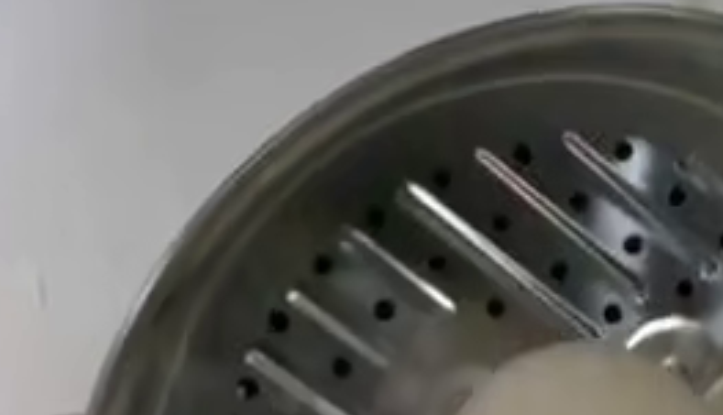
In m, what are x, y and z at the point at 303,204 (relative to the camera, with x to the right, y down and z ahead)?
(-0.017, 0.000, 0.292)

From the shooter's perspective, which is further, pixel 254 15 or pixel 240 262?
pixel 254 15

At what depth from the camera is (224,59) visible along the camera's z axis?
0.447 meters

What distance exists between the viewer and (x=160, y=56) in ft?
1.461

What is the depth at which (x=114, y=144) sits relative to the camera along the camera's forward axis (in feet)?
1.450

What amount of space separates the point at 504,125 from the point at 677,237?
72mm

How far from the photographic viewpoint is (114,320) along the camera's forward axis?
438mm

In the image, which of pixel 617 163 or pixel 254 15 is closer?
pixel 617 163

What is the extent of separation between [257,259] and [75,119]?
186mm

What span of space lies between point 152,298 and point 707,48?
159mm

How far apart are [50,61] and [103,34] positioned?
0.025m

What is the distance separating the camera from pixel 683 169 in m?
0.300

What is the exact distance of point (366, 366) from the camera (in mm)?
293

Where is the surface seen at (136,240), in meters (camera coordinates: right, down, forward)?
(-0.100, 0.017, 0.441)

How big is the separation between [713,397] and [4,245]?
1.033ft

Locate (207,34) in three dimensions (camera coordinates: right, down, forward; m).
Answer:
(-0.067, -0.078, 0.447)

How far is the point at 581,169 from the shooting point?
298 millimetres

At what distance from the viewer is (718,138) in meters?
0.300

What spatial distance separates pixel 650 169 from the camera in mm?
299

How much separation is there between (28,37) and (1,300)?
0.383ft
